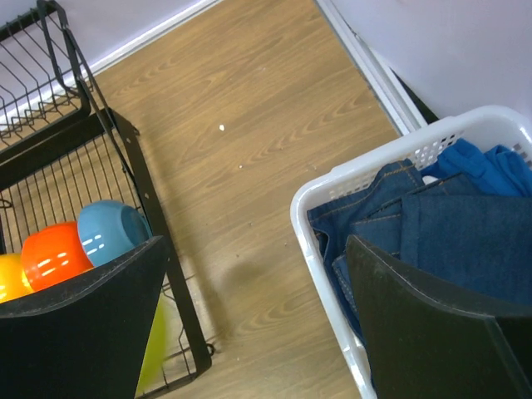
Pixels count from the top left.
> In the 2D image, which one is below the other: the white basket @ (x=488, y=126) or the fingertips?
the fingertips
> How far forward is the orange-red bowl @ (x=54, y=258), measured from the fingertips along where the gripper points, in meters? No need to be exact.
0.13 meters
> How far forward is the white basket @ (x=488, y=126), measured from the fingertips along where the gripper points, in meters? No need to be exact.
0.20 meters
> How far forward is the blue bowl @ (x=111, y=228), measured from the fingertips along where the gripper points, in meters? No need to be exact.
0.15 meters
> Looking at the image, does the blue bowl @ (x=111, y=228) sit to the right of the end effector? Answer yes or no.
no
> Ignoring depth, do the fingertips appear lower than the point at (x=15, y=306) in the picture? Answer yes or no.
no
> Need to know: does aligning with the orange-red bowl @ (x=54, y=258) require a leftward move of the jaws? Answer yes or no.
yes
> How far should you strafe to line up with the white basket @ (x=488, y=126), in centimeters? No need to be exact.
24 centimeters to the right
